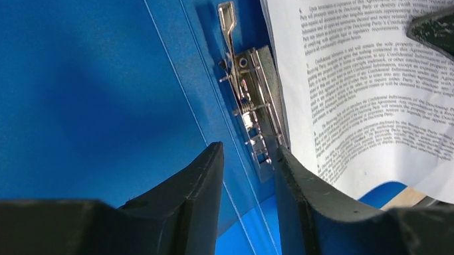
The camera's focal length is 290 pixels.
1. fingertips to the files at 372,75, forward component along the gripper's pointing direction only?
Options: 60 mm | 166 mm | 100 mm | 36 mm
100 mm
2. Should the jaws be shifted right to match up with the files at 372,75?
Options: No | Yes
Yes
